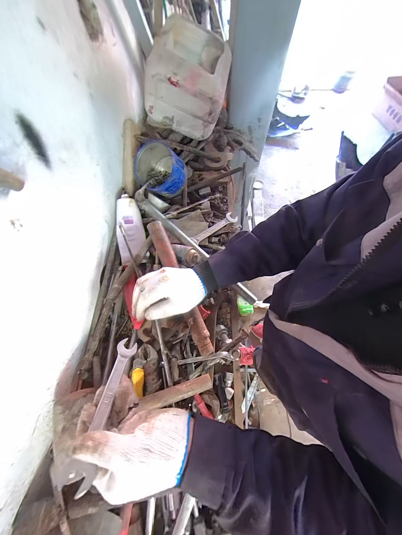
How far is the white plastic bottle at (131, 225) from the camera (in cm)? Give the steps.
Edge pixels: (121, 195), (134, 257)
Real size ≈ 18.1 cm
Apparent size = √((134 - 121)² + (257 - 195)²) = 63 px
Focal length ≈ 190 px
Depth = focal length × real size / apparent size = 190 × 18.1 / 63 = 54.6 cm
